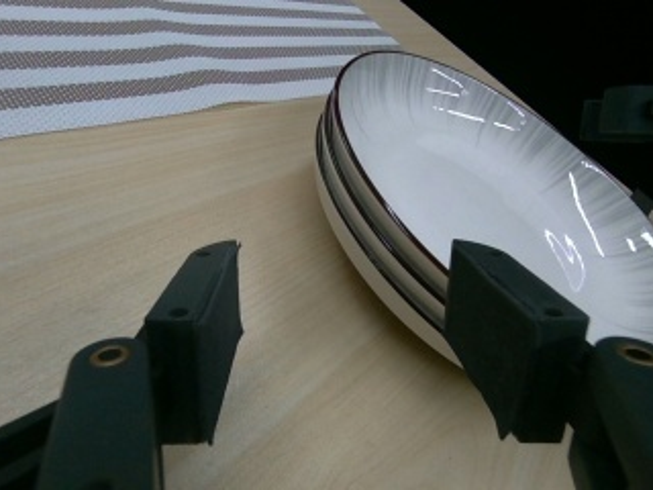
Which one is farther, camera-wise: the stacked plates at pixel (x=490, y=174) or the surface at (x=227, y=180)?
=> the stacked plates at pixel (x=490, y=174)
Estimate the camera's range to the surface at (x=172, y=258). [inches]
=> approximately 6.0 in
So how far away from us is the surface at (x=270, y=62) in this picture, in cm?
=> approximately 26.5 cm
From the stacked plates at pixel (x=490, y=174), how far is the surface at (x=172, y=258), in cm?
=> approximately 18.4 cm
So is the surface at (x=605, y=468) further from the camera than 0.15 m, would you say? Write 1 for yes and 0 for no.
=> 0
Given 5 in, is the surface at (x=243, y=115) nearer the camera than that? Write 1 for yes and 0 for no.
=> 0
